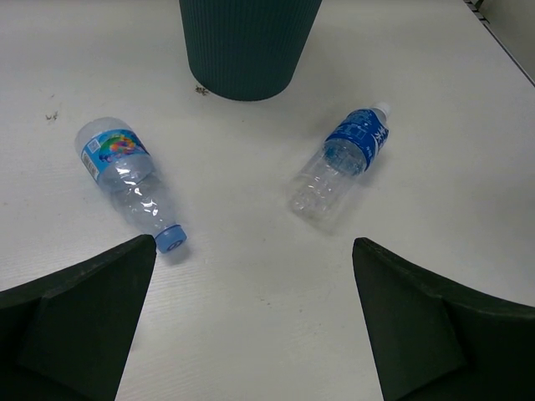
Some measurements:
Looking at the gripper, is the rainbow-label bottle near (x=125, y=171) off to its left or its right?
left

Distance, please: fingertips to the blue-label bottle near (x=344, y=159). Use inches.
11.5

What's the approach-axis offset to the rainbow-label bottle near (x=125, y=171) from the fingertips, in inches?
6.2

